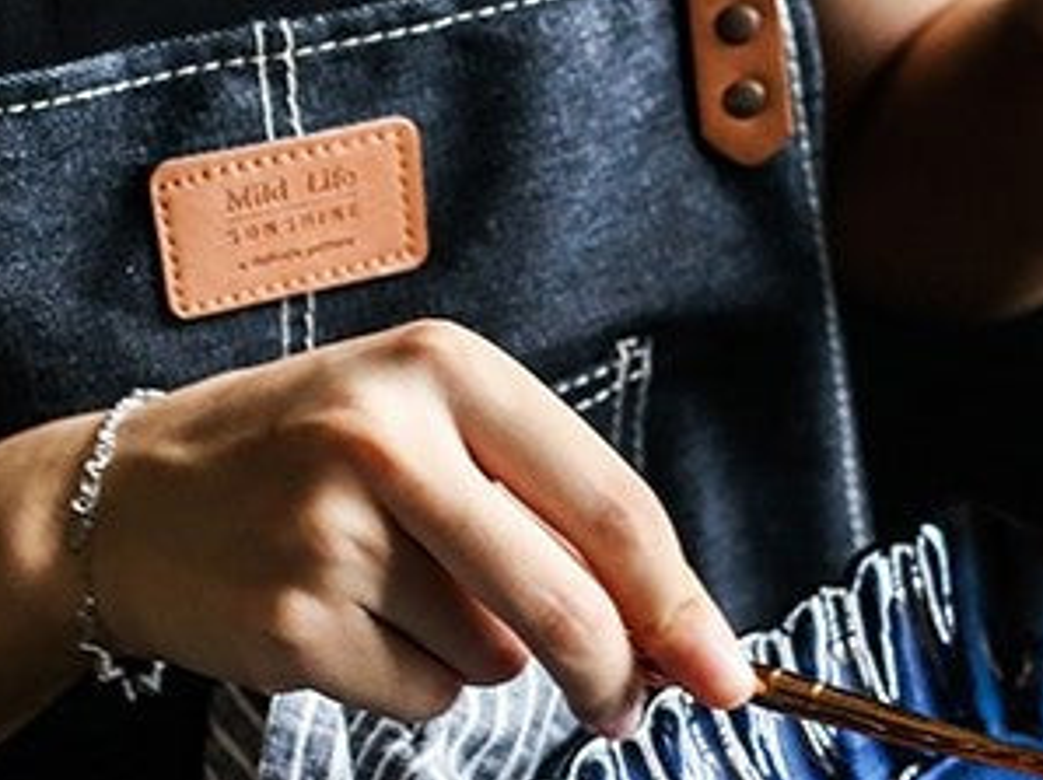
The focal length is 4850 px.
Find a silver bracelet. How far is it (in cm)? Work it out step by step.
Pixel: (85, 554)
Edge pixels: (103, 417), (106, 683)
Apparent size = sqrt((106 - 103)**2 + (683 - 417)**2) = 266 px
Real size ~ 4.9 cm
Distance = focal length * real size / apparent size = 4850 * 4.9 / 266 = 89.3 cm
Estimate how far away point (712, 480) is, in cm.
111.4
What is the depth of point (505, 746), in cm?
95.9
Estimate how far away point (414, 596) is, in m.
0.841
